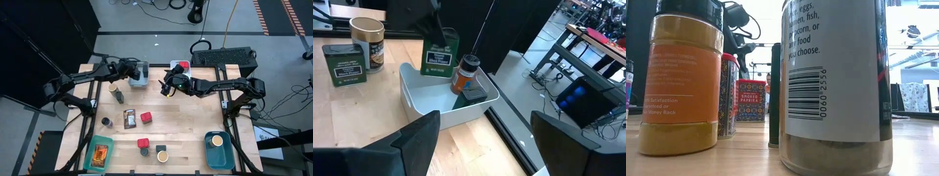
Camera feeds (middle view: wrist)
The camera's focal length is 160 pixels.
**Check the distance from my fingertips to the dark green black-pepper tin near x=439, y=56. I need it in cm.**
19.5 centimetres

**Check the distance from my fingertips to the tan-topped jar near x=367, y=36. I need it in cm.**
31.5 centimetres

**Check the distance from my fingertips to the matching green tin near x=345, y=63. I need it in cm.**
31.6 centimetres

